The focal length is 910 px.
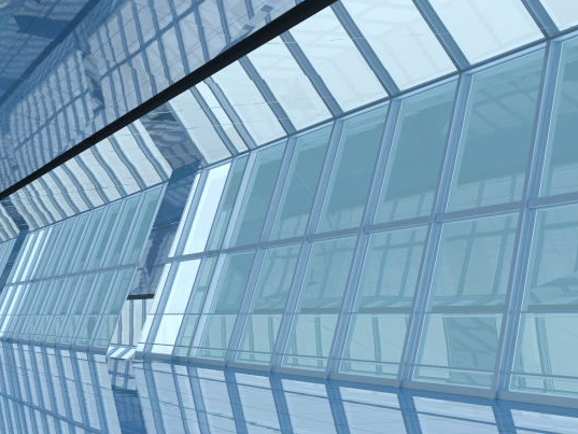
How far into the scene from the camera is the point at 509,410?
9.70 meters

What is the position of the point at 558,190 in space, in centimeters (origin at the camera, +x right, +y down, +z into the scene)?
(1352, -137, 4646)

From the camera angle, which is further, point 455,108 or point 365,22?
point 455,108

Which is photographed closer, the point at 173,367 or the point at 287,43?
the point at 287,43

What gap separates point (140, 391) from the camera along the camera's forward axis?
1210cm

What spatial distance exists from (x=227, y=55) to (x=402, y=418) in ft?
13.9

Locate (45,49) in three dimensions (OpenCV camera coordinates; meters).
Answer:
(-2.89, -1.97, 10.75)

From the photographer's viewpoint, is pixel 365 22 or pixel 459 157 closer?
pixel 365 22

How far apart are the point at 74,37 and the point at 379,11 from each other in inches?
141

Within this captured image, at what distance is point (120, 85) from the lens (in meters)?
11.6

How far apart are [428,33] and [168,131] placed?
6.22m

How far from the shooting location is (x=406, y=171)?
42.9 metres

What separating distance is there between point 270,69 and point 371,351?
29616 mm

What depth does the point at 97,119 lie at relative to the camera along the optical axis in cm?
1351

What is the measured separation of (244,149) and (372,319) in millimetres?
20603

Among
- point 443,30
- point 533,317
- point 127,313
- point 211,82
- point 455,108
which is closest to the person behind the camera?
point 443,30

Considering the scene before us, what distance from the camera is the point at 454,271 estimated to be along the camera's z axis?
139 ft

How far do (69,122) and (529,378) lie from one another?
34.2 meters

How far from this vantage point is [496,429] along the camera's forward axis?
812 cm

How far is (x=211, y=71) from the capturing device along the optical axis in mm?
10733

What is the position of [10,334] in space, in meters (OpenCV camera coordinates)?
(-10.85, 4.33, 37.96)

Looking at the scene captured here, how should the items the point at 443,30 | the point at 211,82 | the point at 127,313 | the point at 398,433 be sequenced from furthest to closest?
the point at 127,313 > the point at 211,82 > the point at 443,30 > the point at 398,433

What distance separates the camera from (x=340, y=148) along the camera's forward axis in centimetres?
4260
